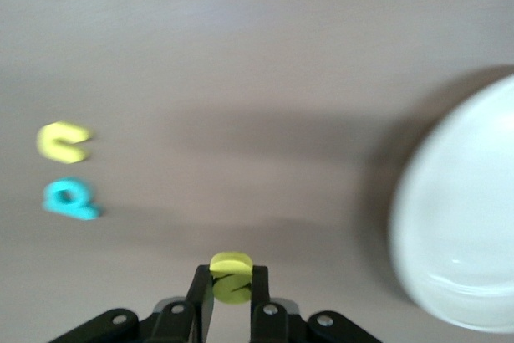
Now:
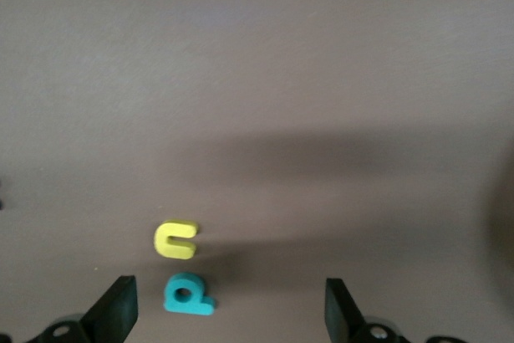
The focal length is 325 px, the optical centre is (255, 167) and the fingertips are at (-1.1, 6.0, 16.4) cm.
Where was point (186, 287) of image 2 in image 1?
[71, 190]
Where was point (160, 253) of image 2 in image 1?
[42, 153]
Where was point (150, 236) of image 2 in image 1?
[38, 135]
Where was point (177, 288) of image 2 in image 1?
[60, 189]
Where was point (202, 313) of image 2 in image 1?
[82, 217]
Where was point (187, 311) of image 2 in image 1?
[65, 212]
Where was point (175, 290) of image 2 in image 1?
[57, 191]
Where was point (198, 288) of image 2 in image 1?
[85, 193]
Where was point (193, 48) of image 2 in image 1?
out of view
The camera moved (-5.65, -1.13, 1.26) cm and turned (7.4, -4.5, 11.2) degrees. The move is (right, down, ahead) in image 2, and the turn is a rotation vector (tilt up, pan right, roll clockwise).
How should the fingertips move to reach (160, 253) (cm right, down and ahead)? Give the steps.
In image 1: (42, 153)
Lens distortion: small
Corrected for the turn = (42, 153) rotated by (-7.4, 4.5, -11.2) degrees = (80, 232)
Shift in x = 80 − 160 = -80 px
Pixels from centre = 80 − 255 = -175 px
Depth = (focal length × move right − pixels from centre × move ahead) ÷ shift = (325 × (-5.65) − (-175) × 1.26) ÷ (-80) = (-1836.25 − (-220.5)) ÷ (-80) = -1615.75 ÷ (-80) = 20.2 cm
Right of the camera = (x − centre x) × depth ÷ focal length = (160 − 255) × 20.2 ÷ 325 = -5.9 cm
Down from the camera = (y − centre y) × depth ÷ focal length = (253 − 167) × 20.2 ÷ 325 = 5.3 cm
From the fingertips = (right, down, depth) − fingertips = (-5.9, 5.3, 20.2) − (-1.1, 6.0, 16.4) = (-4.8, -0.7, 3.8) cm
If I closed now, would that point be between the fingertips? no
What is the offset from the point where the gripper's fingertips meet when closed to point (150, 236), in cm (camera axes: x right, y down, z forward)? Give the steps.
In image 1: (38, 135)
Lens distortion: small
Corrected for the turn = (38, 135) rotated by (-7.4, 4.5, -11.2) degrees = (74, 216)
Shift in x = 74 − 150 = -76 px
Pixels from centre = 74 − 255 = -181 px
Depth = (focal length × move right − pixels from centre × move ahead) ÷ shift = (325 × (-5.65) − (-181) × 1.26) ÷ (-76) = (-1836.25 − (-228.06)) ÷ (-76) = -1608.19 ÷ (-76) = 21.2 cm
Right of the camera = (x − centre x) × depth ÷ focal length = (150 − 255) × 21.2 ÷ 325 = -6.8 cm
Down from the camera = (y − centre y) × depth ÷ focal length = (236 − 167) × 21.2 ÷ 325 = 4.5 cm
From the fingertips = (right, down, depth) − fingertips = (-6.8, 4.5, 21.2) − (-1.1, 6.0, 16.4) = (-5.7, -1.5, 4.8) cm
If I closed now, would that point be between the fingertips? no
